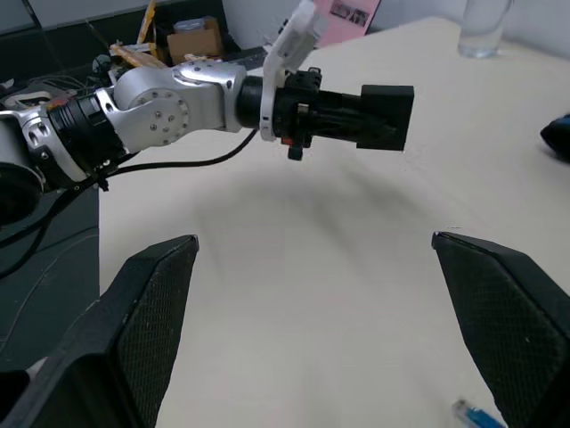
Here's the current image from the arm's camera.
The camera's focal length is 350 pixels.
Q: For this image, determine the depth of pixel [302, 110]. No need to be exact.
A: approx. 291mm
Q: how far apart pixel [370, 277] and pixel [540, 135]
No need to be exact.
A: approx. 284mm
Q: Estimate how far from the lens pixel [365, 103] is. No need to be exact.
A: approx. 290mm
